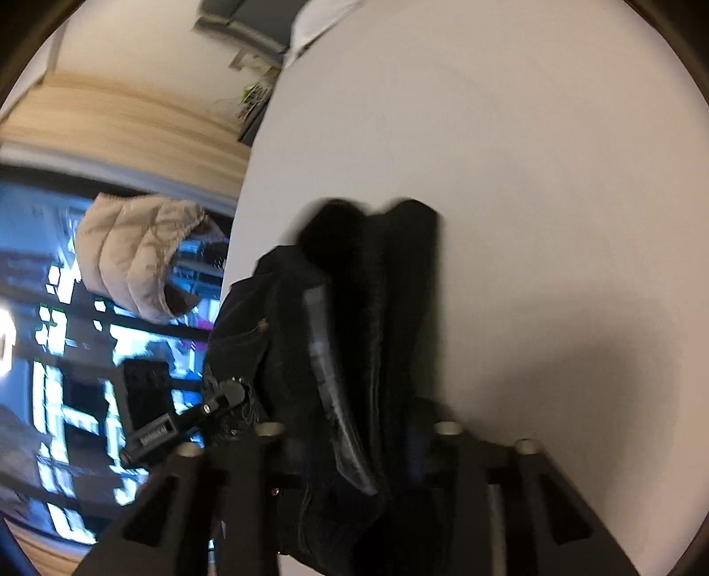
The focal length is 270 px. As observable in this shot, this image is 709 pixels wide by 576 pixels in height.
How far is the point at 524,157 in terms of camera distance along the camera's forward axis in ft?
0.34

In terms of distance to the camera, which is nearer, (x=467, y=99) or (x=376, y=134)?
(x=467, y=99)

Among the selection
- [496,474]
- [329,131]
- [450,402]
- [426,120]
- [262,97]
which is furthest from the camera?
[262,97]

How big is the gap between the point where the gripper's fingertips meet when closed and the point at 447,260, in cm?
7.6

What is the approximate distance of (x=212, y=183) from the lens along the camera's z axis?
123.3cm

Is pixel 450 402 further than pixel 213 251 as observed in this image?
No

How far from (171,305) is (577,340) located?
3.934 ft

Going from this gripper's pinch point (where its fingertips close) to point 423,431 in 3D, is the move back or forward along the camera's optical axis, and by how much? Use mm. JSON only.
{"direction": "back", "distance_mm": 49}

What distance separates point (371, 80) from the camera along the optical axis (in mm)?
231

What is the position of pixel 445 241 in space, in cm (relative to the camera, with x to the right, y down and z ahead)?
(4.8, -3.4, 13.4)

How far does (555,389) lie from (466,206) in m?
0.10

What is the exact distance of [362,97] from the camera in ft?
0.77

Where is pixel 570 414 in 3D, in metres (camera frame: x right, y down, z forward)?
(0.083, 0.041, 0.073)

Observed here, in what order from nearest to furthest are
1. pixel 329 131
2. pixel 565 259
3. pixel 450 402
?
pixel 565 259
pixel 450 402
pixel 329 131

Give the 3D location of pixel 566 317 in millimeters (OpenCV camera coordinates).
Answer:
(83, 4, 83)

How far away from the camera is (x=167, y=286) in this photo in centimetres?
92.9

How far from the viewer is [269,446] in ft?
0.24

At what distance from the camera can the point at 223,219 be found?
1.35 meters

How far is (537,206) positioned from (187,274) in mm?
1457

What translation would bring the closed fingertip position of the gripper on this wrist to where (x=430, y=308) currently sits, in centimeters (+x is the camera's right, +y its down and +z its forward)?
(3.7, -3.6, 0.4)

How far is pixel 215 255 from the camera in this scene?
1197 millimetres

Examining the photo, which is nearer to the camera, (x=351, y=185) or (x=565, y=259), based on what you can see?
(x=565, y=259)

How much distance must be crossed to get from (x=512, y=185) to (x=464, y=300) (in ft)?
0.21

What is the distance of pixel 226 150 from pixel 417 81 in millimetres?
1557

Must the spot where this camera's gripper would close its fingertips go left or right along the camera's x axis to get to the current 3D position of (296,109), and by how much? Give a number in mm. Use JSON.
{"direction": "left", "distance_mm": 108}

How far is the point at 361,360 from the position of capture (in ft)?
0.32

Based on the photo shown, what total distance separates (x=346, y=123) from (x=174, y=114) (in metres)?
1.70
